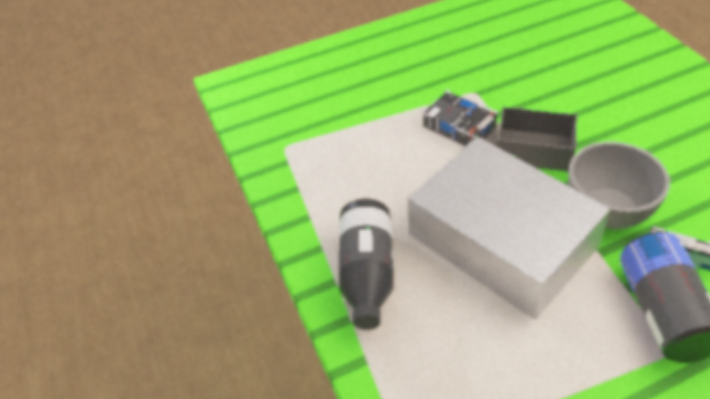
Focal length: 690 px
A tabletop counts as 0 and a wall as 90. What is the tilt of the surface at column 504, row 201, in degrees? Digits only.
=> 0
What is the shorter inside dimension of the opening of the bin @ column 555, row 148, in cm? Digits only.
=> 6.3
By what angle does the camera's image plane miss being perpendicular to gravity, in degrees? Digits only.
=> 42
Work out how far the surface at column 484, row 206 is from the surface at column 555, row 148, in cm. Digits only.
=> 15.9
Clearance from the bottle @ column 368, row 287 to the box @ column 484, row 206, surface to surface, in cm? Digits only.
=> 2.0
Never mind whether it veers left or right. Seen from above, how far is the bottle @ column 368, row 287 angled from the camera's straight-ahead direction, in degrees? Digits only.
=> 5
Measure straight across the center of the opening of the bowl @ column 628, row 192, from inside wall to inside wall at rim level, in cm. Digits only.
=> 10.2
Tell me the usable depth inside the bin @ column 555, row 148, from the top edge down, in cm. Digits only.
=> 4.0
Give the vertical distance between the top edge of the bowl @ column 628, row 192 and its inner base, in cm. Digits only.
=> 5.7
